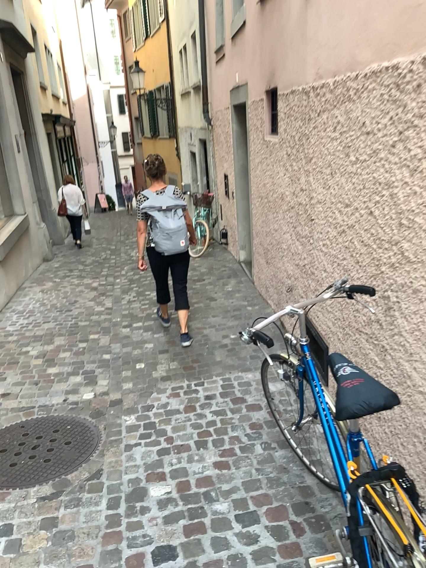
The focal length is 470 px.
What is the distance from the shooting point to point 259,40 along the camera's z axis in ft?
13.6

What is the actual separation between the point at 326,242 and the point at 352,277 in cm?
46

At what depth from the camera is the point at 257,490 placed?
2.20m

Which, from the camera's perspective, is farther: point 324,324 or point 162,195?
point 162,195

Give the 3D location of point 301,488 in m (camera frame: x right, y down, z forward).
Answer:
(0.42, 0.98, 2.20)

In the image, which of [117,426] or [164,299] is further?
[164,299]

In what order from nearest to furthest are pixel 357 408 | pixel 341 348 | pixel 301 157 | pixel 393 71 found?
pixel 357 408 → pixel 393 71 → pixel 341 348 → pixel 301 157

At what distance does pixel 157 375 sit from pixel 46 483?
1.31 metres

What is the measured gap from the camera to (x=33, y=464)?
2512mm

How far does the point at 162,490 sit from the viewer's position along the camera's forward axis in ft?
7.36

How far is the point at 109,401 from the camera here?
3.17m

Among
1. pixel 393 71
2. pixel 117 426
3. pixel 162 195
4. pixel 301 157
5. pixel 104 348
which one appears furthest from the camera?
pixel 104 348

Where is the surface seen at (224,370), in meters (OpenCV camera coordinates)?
(0.09, 0.69, 3.54)

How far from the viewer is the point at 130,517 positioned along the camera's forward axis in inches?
82.0

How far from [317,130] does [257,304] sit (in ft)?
8.16

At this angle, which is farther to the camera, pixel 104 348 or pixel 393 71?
pixel 104 348

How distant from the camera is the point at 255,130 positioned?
4.62m

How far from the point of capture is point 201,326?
177 inches

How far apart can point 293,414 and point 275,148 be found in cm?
234

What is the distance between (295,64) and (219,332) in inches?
90.4

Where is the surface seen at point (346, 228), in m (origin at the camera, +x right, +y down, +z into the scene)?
(0.67, -0.25, 2.36)

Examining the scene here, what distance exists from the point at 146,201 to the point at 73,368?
4.72ft

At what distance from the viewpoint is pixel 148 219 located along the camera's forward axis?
377cm
